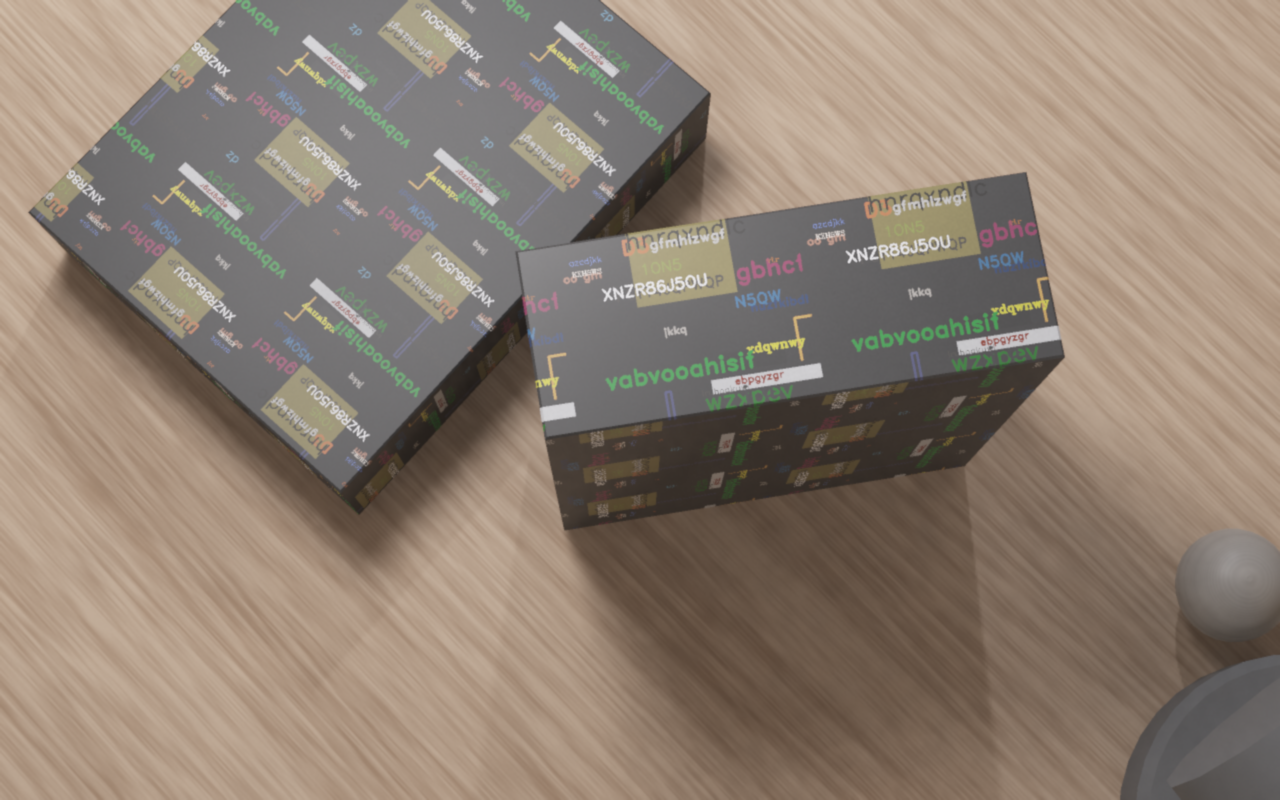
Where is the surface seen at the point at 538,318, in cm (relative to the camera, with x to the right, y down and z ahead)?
(-3.1, -2.5, 63.9)

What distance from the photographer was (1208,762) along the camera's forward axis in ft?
2.25

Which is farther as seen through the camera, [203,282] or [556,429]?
[203,282]

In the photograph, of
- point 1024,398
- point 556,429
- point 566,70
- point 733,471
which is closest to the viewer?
point 556,429

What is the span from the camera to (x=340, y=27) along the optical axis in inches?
31.71

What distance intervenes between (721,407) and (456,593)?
220 millimetres

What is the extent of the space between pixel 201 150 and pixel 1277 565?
16.95 inches

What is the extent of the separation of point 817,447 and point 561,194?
0.15 m

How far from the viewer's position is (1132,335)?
840mm

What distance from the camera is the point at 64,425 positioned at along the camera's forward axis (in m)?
0.83

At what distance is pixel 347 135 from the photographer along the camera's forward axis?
79.7cm

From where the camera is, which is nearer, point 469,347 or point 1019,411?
point 469,347

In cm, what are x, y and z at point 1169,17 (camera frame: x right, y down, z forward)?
(21.7, -15.7, 86.7)

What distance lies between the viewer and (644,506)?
2.608 feet

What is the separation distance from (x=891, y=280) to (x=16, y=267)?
1.256 ft

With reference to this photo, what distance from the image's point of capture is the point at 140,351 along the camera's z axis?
83.7 cm

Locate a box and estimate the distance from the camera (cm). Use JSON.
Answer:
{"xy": [369, 202], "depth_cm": 79.2}

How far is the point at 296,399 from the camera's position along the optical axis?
0.78 meters
